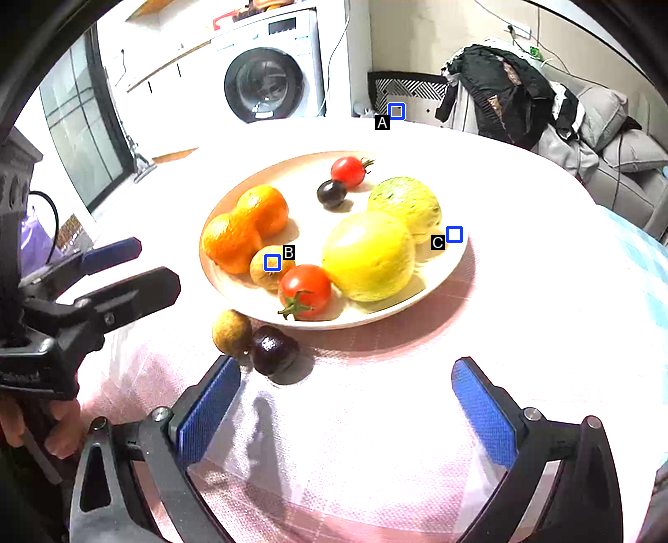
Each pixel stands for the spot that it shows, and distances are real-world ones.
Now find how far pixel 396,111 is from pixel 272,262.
226.8 centimetres
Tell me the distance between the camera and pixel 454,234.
17.6 centimetres
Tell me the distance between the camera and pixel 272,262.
15.6 centimetres
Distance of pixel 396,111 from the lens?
178.3 centimetres
